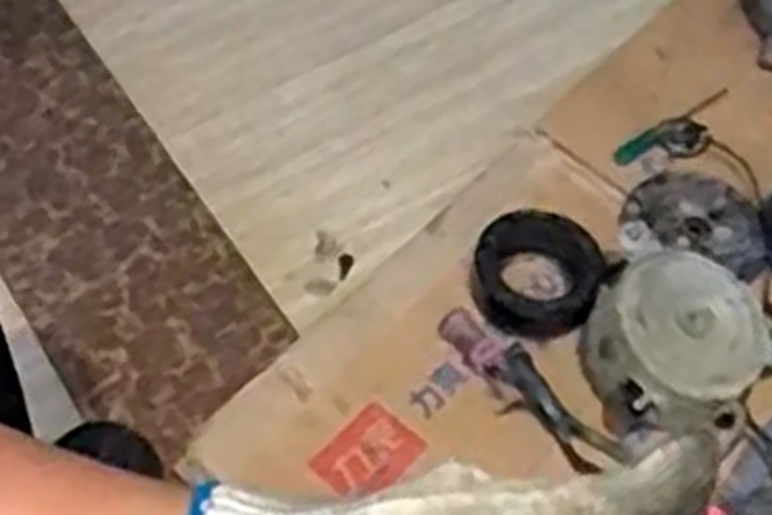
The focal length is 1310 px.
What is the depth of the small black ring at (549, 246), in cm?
90.1
